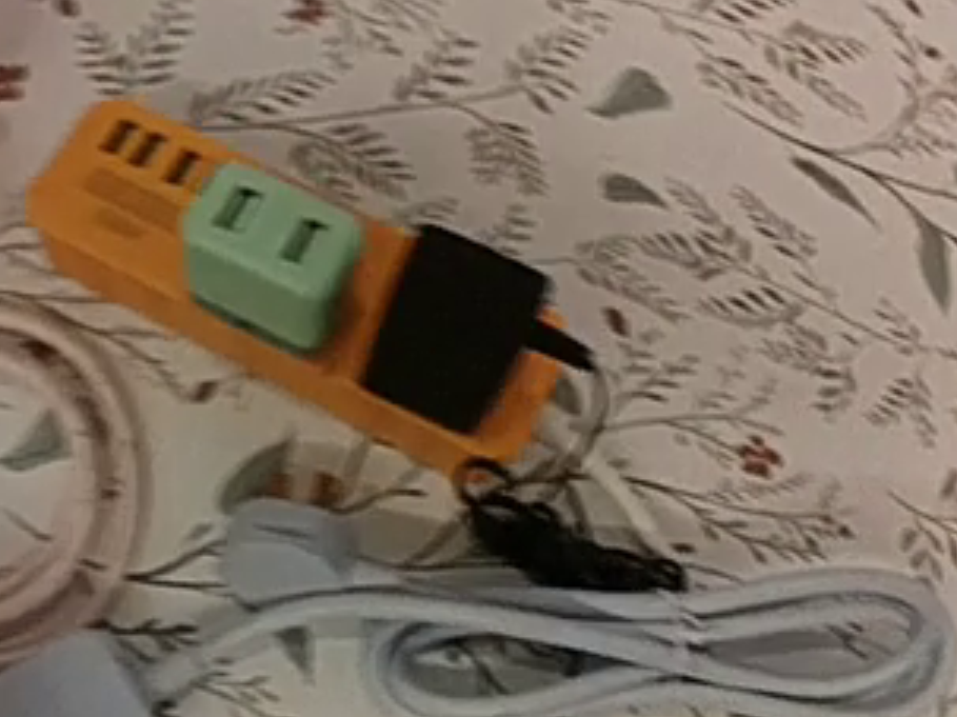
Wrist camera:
> Which side of the photo is the dark green socket cube at 273,254 not on, right or left?
right
> Would it be wrong to deny that the dark green socket cube at 273,254 is to the right of the orange power strip at 112,200, from the camera's perspective?
yes
